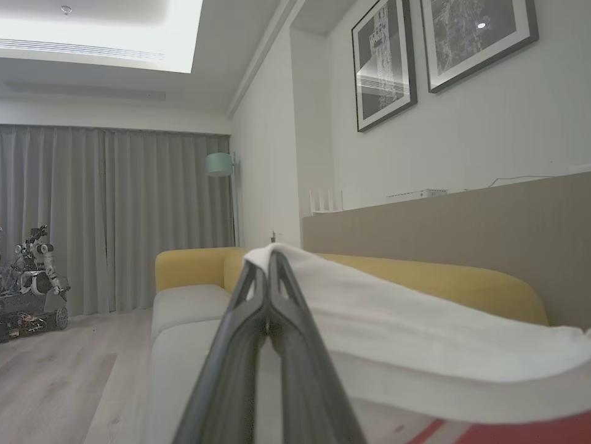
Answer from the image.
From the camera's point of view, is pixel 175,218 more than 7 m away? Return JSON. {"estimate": false}
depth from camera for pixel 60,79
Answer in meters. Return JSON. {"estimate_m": 2.76}
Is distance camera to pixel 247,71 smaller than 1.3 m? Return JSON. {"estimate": false}
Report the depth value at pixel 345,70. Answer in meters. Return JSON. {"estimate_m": 2.00}
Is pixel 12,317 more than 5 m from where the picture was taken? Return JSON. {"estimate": false}
